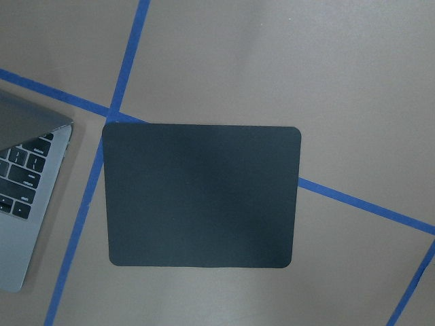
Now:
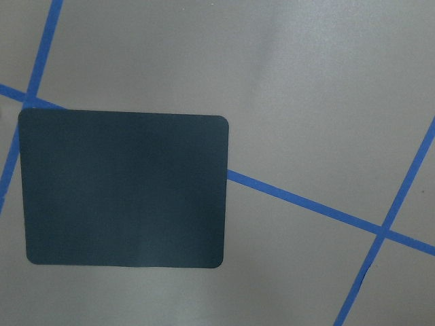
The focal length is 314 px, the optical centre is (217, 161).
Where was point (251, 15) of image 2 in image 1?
[326, 29]
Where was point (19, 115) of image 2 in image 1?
[103, 129]
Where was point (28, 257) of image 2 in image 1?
[110, 260]
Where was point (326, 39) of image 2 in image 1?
[399, 51]
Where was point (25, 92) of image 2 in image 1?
[108, 107]
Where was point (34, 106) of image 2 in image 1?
[117, 121]
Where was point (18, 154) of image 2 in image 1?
[102, 165]
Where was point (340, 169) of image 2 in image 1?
[405, 175]
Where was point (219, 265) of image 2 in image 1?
[287, 265]
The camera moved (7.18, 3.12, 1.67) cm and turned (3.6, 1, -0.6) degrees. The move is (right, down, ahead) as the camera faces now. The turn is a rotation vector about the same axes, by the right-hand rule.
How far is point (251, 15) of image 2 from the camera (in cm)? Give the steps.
Match in image 1: (326, 29)
Lens distortion: small
With the camera's turn undone = (326, 29) rotated by (-3.6, -1, 0.6) degrees = (319, 53)
Disparity in x = 319 − 251 = 68 px
Pixels from centre = 319 − 217 = 102 px
Depth = (focal length × move right − pixels from centre × move ahead) ÷ disparity = (314 × 7.18 − 102 × 1.67) ÷ 68 = (2254.52 − 170.34) ÷ 68 = 2084.18 ÷ 68 = 30.6 cm
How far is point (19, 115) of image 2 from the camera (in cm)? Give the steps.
Match in image 1: (103, 129)
Lens distortion: small
With the camera's turn undone = (103, 129) rotated by (-3.6, -1, 0.6) degrees = (98, 147)
Disparity in x = 98 − 19 = 79 px
Pixels from centre = 98 − 217 = -119 px
Depth = (focal length × move right − pixels from centre × move ahead) ÷ disparity = (314 × 7.18 − (-119) × 1.67) ÷ 79 = (2254.52 − (-198.73)) ÷ 79 = 2453.25 ÷ 79 = 31.1 cm
